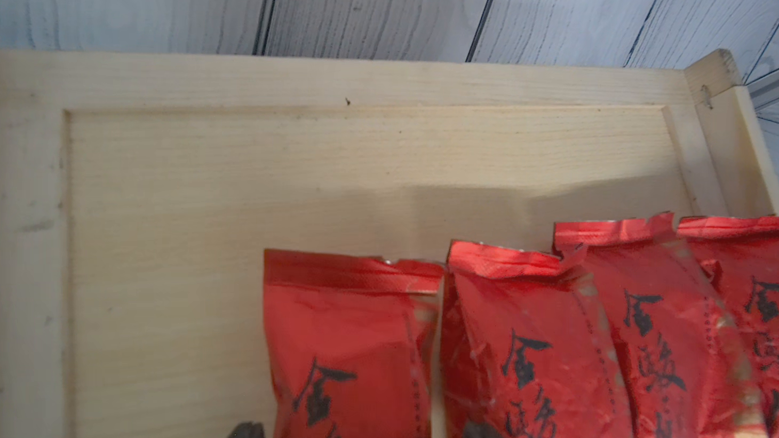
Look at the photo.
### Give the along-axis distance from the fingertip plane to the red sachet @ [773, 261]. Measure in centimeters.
approximately 5.5 cm

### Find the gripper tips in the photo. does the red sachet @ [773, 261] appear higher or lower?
higher

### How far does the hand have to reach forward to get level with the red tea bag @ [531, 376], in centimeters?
approximately 1.2 cm

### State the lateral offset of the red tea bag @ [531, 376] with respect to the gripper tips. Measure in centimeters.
right by 5.1 cm

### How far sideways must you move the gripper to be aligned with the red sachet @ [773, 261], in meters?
right by 0.161 m

